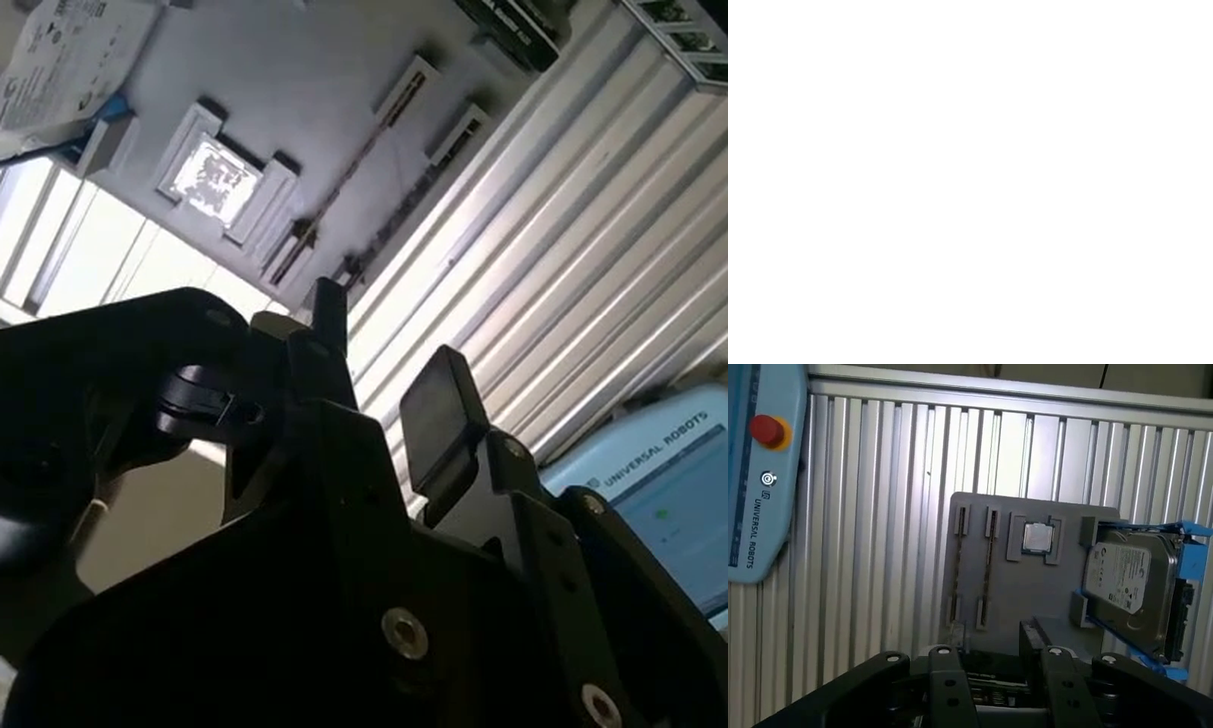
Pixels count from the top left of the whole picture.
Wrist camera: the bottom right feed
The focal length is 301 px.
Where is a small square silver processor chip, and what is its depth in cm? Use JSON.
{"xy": [1037, 538], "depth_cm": 35.1}
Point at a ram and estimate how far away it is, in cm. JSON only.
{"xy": [987, 567], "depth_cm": 36.2}
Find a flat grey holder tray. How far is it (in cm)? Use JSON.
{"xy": [1031, 592], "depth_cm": 36.8}
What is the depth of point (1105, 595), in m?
0.31
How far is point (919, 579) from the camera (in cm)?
37.5
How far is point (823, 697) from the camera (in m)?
0.08
